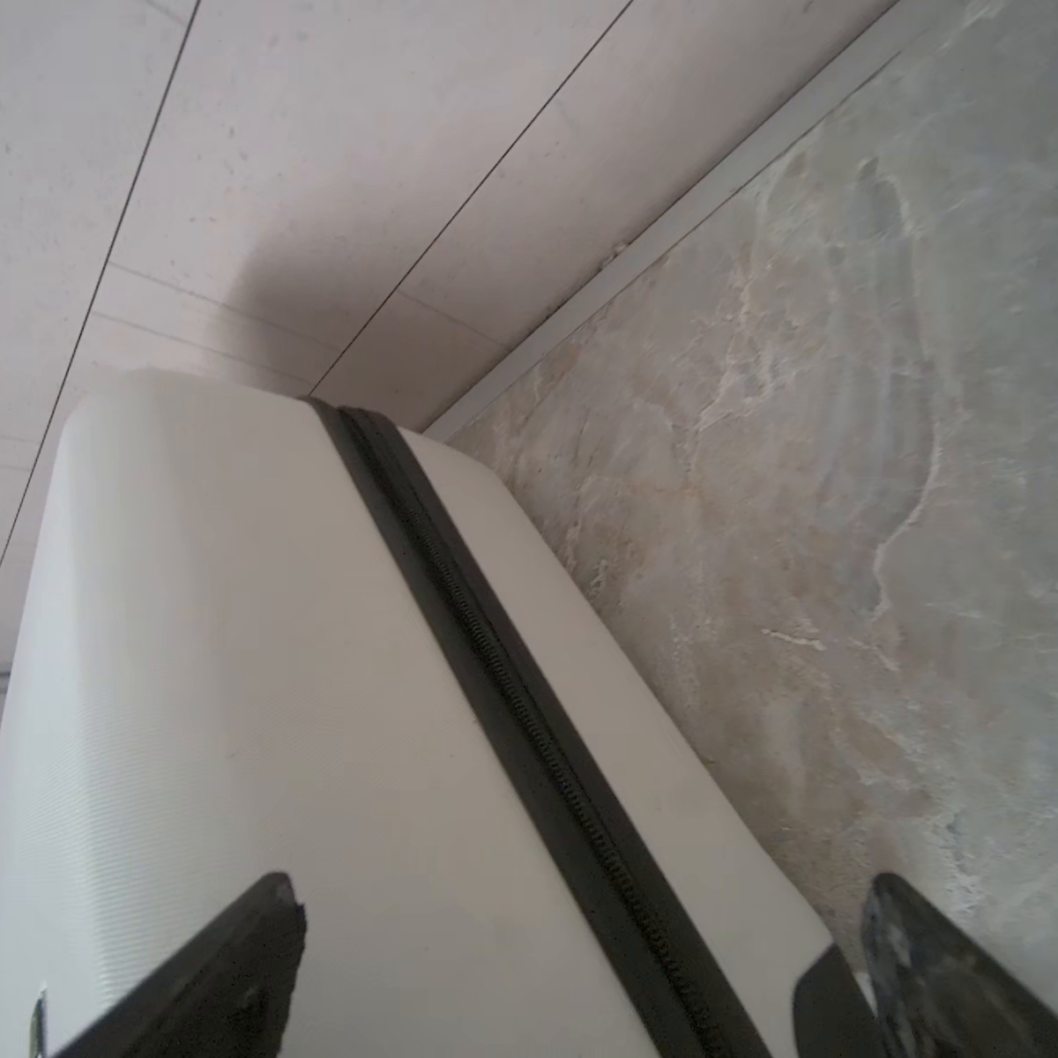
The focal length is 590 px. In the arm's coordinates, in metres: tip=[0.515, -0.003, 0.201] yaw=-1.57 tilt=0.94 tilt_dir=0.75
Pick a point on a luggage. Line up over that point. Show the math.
Luggage: pixel (512, 828)
Where the gripper would land: (880, 769)
Offset right in the picture ≈ -0.067 m
Offset up in the picture ≈ -0.008 m
Picture right, in the arm's axes = (cos(yaw), sin(yaw)) = (cos(-1.57), sin(-1.57)) = (0.001, -1.000)
Picture up, in the arm's axes = (-sin(yaw), cos(yaw)) = (1.000, 0.001)
Move = offset right · picture right + offset up · picture up = -0.067 · (0.001, -1.000) + (-0.008) · (1.000, 0.001) = (-0.008, 0.067) m
New position = tip + move = (0.515, -0.003) + (-0.008, 0.067) = (0.507, 0.064) m
Distance to move = √((-0.008)² + 0.067²) = 0.067 m
Lined up already (within 0.02 m)? 0.067 ≥ 0.02, so no
